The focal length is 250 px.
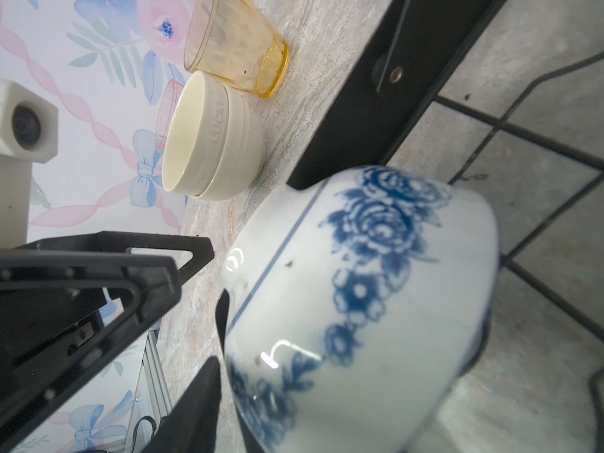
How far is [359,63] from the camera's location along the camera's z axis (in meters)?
0.100

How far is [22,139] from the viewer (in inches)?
4.42

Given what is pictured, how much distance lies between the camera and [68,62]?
37.4cm

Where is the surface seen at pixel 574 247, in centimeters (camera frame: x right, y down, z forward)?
(10.1, 0.8, 11.0)

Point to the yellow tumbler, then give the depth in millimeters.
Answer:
(239, 51), 237 millimeters

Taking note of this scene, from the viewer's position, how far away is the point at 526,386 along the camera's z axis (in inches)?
4.44

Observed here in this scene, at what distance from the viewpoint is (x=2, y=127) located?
100mm

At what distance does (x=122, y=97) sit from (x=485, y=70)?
53.4 cm

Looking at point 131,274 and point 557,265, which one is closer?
point 131,274

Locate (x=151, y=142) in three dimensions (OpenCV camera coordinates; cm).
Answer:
(-30.3, -15.6, 47.5)

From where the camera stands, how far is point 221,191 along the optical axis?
24.2 cm

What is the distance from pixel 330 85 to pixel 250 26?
0.321 ft

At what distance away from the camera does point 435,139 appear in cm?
15.2

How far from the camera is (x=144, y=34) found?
1.429 ft

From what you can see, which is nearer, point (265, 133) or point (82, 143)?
point (265, 133)

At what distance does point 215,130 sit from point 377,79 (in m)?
0.147

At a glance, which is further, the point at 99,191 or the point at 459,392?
the point at 99,191

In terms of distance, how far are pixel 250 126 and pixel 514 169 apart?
19.1 cm
